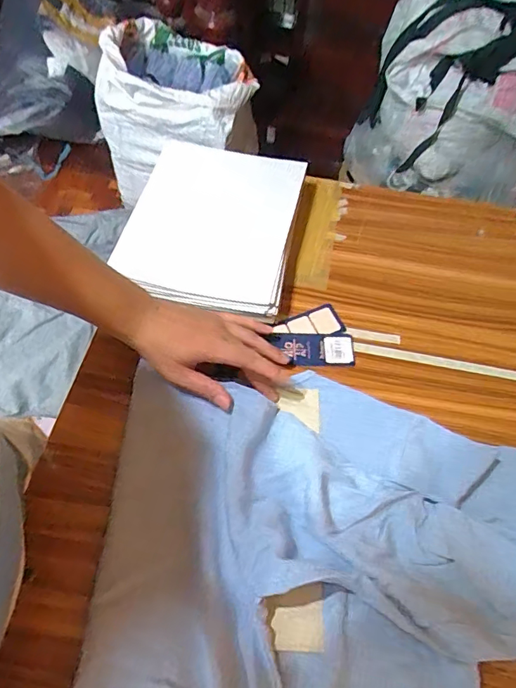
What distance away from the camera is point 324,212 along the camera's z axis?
2.257 ft

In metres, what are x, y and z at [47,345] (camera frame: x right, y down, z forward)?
(-0.394, 0.003, 0.911)

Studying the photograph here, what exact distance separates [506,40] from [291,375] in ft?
3.967

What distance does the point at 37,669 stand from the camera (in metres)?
0.405

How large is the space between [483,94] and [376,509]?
1207 mm

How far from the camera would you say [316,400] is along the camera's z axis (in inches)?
21.39

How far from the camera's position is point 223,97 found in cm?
122.8

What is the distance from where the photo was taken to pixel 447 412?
54.6cm

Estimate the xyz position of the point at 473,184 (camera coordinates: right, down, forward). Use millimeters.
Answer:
(602, -446, 1359)

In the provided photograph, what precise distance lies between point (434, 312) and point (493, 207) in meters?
0.214

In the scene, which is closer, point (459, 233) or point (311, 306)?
point (311, 306)

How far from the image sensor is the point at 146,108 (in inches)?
48.36

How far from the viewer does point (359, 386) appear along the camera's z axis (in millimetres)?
562

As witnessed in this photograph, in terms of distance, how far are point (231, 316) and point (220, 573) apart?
26.6 centimetres

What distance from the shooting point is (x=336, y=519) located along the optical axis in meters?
0.454

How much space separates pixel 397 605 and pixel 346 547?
62 millimetres

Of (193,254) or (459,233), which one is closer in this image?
(459,233)

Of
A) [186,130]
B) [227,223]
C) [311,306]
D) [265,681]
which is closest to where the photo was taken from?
[265,681]

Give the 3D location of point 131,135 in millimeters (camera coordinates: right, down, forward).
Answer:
(-343, -565, 1320)

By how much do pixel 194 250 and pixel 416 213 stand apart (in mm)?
981

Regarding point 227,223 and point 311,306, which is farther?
point 227,223

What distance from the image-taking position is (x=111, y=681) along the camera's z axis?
397 millimetres

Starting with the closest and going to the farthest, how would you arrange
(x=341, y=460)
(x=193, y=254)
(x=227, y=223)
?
1. (x=341, y=460)
2. (x=227, y=223)
3. (x=193, y=254)
